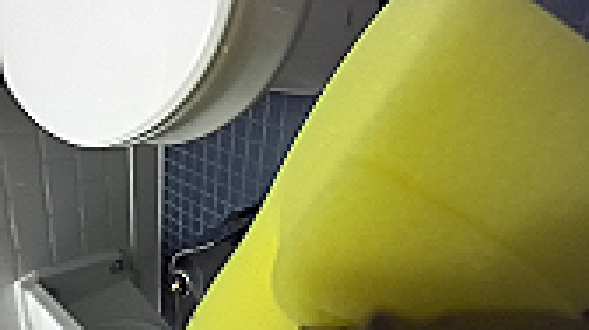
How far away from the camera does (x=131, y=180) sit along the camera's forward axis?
1004 mm

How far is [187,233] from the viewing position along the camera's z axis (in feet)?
3.518

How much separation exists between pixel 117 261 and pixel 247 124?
0.646 meters

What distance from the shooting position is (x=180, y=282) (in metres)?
0.597

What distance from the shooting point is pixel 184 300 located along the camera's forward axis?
61.8 cm

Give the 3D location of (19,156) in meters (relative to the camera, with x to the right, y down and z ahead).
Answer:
(-0.649, -0.028, 0.738)

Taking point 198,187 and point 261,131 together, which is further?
point 198,187

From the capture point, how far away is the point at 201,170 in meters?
0.970

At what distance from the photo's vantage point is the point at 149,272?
117.7 centimetres

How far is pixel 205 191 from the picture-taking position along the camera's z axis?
3.210 ft

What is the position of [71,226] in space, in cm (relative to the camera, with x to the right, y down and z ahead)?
(-62.6, 17.1, 88.9)

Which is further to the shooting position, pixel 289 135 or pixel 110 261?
pixel 110 261

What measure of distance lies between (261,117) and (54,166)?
0.565 m

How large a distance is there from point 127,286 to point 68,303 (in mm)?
169

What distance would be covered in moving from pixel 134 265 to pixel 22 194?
0.463 m

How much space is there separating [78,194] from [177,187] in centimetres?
28.5

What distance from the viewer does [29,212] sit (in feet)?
2.597

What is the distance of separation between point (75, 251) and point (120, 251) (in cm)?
15.1

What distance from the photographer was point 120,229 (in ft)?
3.364

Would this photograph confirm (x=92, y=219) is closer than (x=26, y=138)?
No

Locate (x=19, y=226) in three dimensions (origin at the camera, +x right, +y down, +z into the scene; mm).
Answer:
(-686, 151, 781)
